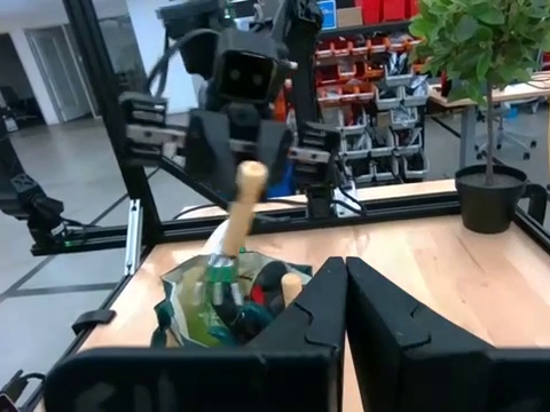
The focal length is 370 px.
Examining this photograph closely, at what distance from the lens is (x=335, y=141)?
340 mm

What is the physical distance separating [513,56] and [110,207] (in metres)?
3.428

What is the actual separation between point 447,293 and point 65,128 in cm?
674.0

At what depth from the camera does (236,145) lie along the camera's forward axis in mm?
318

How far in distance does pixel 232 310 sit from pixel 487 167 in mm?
529

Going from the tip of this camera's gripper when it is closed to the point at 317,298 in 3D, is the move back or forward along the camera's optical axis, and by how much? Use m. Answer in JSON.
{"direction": "back", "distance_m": 0.032}

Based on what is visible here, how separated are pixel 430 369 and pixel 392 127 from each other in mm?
2478

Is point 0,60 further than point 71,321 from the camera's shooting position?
Yes

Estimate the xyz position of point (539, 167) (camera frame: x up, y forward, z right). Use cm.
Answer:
(31.9, 287.7, 218.7)

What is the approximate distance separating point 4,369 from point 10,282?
3.266 ft

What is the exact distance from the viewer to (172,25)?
338mm

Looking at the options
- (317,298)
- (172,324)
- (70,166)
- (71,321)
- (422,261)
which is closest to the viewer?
(317,298)

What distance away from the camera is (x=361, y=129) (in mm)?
2382

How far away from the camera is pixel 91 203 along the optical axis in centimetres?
357.9

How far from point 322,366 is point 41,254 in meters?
0.989

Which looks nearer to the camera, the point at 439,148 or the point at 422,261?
the point at 422,261

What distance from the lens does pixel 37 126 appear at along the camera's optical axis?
6.400 meters

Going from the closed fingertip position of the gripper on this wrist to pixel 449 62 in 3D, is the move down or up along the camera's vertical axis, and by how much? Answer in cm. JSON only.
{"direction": "up", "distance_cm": 24.4}

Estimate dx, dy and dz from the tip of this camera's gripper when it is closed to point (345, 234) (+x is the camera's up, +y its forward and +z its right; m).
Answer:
(-0.036, 0.626, 0.122)

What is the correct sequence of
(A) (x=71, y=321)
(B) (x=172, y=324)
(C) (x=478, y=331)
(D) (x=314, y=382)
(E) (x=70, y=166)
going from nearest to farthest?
(D) (x=314, y=382), (B) (x=172, y=324), (C) (x=478, y=331), (A) (x=71, y=321), (E) (x=70, y=166)

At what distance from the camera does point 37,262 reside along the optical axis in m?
2.882

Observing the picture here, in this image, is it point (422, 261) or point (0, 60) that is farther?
point (0, 60)

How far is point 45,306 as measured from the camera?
2299mm

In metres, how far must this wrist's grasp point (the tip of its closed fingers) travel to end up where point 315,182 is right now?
0.264

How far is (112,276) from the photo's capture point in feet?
8.186

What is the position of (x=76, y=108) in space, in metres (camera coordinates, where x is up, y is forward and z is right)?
(1.541, 6.094, -3.109)

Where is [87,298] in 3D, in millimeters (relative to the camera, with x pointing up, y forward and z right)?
(-552, 2296, -1113)
